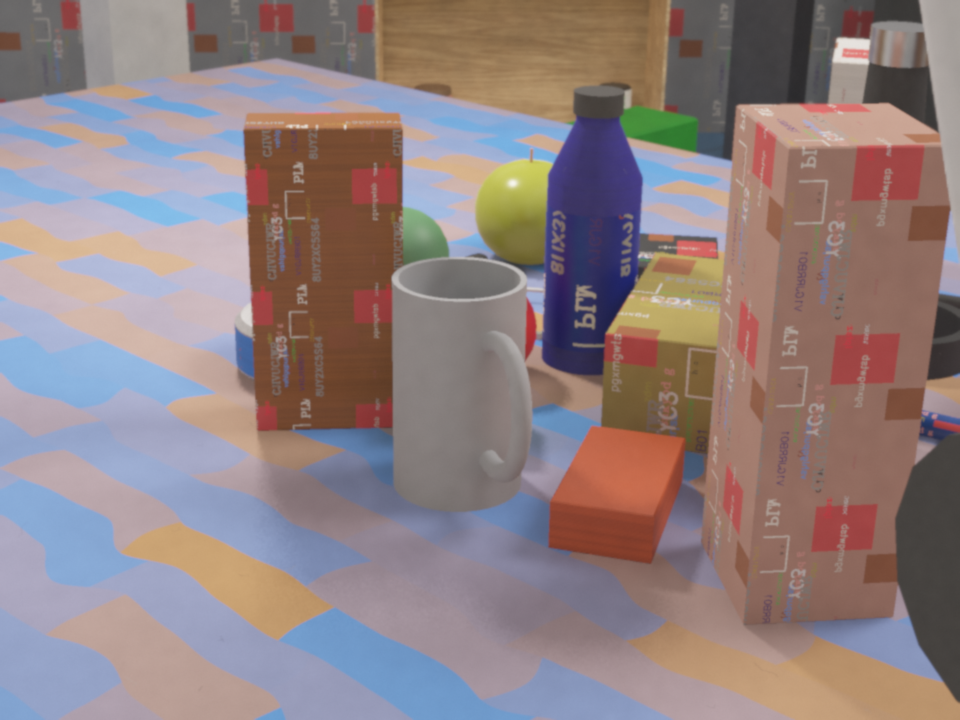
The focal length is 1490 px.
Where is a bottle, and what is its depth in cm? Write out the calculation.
Pixel: (590, 233)
Endpoints: (587, 374), (598, 86)
Span in pixels = sqrt((598 - 587)**2 + (374 - 86)**2) = 288 px
Physical span ~ 17.3 cm
Distance = focal length * physical span / span in pixels = 1490 * 17.3 / 288 = 89.5 cm
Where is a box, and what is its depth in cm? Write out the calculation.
Pixel: (323, 266)
Endpoints: (322, 113), (325, 428)
Span in pixels = sqrt((325 - 322)**2 + (428 - 113)**2) = 315 px
Physical span ~ 17.4 cm
Distance = focal length * physical span / span in pixels = 1490 * 17.4 / 315 = 82.3 cm
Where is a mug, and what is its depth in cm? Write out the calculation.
Pixel: (459, 383)
Endpoints: (461, 257), (463, 511)
Span in pixels = sqrt((463 - 461)**2 + (511 - 257)**2) = 254 px
Physical span ~ 12.9 cm
Distance = focal length * physical span / span in pixels = 1490 * 12.9 / 254 = 75.7 cm
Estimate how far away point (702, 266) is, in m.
0.911
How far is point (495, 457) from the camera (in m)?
0.734
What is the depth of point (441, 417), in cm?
72.8
